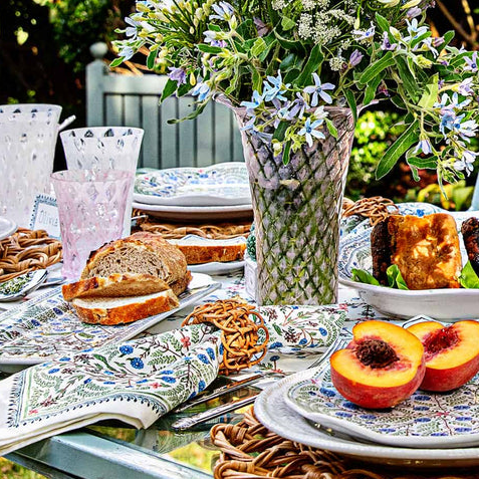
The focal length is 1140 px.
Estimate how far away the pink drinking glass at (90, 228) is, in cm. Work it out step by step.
Endpoints: (74, 169), (74, 281)
Physical size ≈ 16.1 cm
Apparent size = 281 - 169 = 112 px
Distance = focal length * physical size / apparent size = 1140 * 16.1 / 112 = 163.9 cm
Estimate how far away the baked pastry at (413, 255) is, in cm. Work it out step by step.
Endpoints: (370, 252), (461, 252)
Physical size ≈ 11.9 cm
Apparent size = 461 - 370 = 91 px
Distance = focal length * physical size / apparent size = 1140 * 11.9 / 91 = 149.1 cm
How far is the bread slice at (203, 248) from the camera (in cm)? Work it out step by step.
Endpoints: (169, 243), (246, 243)
Physical size ≈ 12.0 cm
Apparent size = 246 - 169 = 77 px
Distance = focal length * physical size / apparent size = 1140 * 12.0 / 77 = 177.7 cm
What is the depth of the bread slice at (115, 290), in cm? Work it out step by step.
Endpoints: (61, 291), (165, 282)
Physical size ≈ 13.2 cm
Apparent size = sqrt((165 - 61)^2 + (291 - 282)^2) = 104 px
Distance = focal length * physical size / apparent size = 1140 * 13.2 / 104 = 144.7 cm
